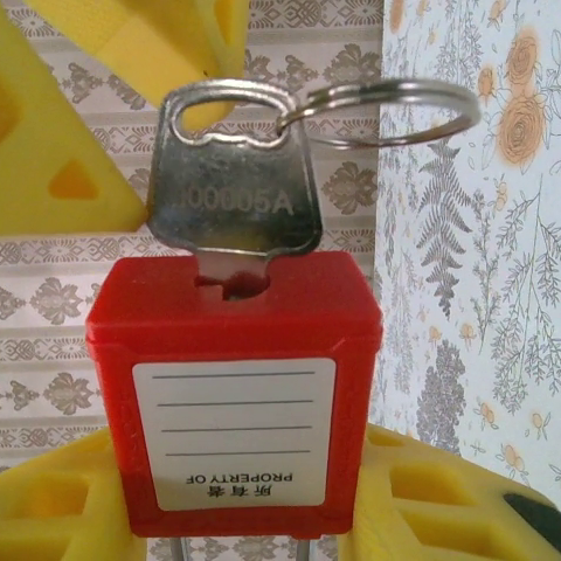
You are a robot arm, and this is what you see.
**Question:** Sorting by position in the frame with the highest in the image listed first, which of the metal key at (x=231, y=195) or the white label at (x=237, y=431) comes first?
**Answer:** The metal key

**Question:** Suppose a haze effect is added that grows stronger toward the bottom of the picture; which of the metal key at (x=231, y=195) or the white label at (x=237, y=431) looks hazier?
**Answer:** The white label

